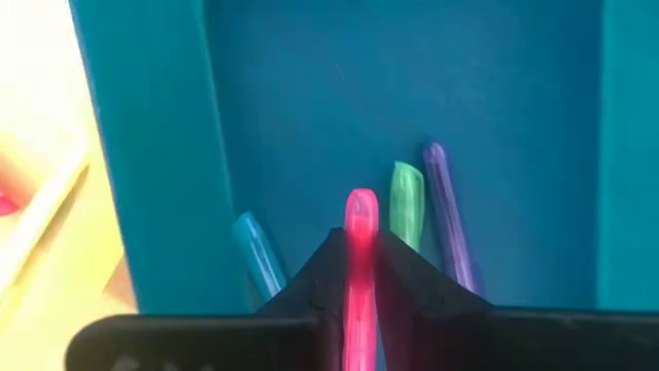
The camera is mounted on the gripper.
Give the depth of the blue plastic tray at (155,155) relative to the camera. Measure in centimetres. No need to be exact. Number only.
11
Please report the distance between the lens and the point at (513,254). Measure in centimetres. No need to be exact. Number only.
16
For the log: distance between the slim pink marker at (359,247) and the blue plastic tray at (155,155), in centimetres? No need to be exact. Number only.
8
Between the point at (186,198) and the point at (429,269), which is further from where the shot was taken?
point at (186,198)
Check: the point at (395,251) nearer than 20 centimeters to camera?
yes
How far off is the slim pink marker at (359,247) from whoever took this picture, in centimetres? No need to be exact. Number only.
10
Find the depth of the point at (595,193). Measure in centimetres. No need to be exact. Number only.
15
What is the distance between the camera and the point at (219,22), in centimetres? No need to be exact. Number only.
14
